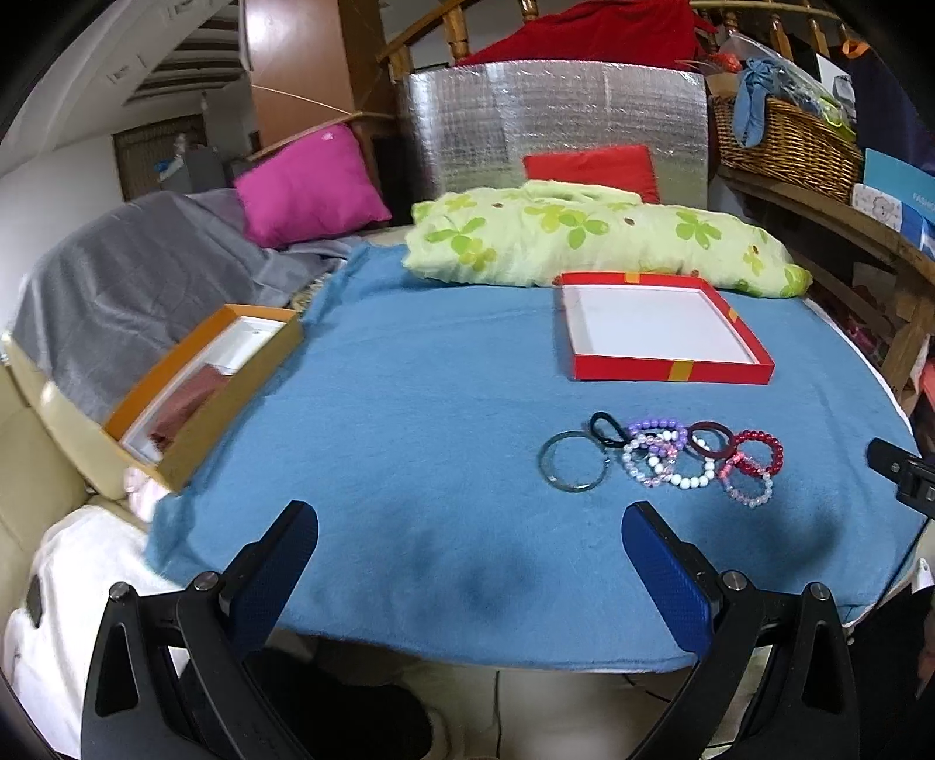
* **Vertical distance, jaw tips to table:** 15 cm.
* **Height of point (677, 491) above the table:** 0 cm.
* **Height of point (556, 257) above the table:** 4 cm.
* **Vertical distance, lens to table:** 26 cm.
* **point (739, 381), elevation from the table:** 0 cm.
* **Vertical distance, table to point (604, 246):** 5 cm.
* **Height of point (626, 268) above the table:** 2 cm.
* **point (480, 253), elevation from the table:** 5 cm.
